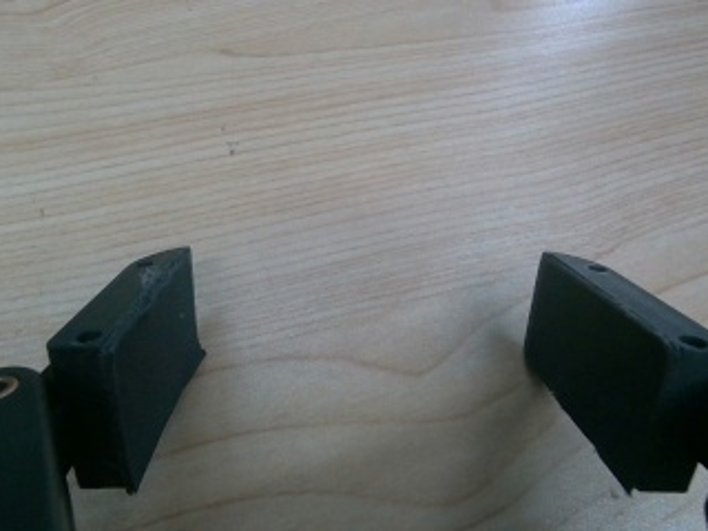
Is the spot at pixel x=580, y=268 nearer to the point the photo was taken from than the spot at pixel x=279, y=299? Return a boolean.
true
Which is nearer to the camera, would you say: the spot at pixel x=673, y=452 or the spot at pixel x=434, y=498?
the spot at pixel x=673, y=452
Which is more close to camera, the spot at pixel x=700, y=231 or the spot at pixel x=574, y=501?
the spot at pixel x=574, y=501
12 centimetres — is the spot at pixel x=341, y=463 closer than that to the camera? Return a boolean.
true
